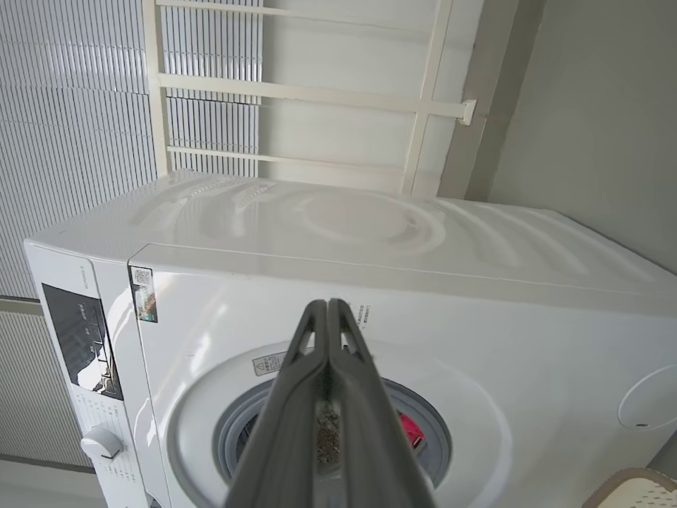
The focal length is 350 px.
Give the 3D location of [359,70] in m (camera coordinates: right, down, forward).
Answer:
(0.064, -0.599, 1.184)

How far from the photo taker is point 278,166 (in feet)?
4.25

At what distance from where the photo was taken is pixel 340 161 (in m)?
1.29

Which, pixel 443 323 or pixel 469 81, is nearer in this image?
pixel 443 323

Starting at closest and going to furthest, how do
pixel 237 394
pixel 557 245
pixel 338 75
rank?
pixel 237 394, pixel 557 245, pixel 338 75

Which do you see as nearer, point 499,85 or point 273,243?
point 273,243

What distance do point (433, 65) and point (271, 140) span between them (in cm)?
58.8

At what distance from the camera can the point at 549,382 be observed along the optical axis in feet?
1.31

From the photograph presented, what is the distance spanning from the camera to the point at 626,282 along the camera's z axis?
1.316 ft

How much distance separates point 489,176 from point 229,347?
3.306 feet

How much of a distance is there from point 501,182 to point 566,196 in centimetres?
30.7

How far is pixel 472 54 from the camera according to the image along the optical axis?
1220 millimetres

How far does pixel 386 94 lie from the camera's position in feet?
3.98

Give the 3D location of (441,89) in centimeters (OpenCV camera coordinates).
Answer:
(35.1, -56.1, 125.4)

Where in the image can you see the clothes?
[410, 431]

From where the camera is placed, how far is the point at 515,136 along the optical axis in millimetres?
1027

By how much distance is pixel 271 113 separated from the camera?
1240 millimetres

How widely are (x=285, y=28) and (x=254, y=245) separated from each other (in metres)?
1.01
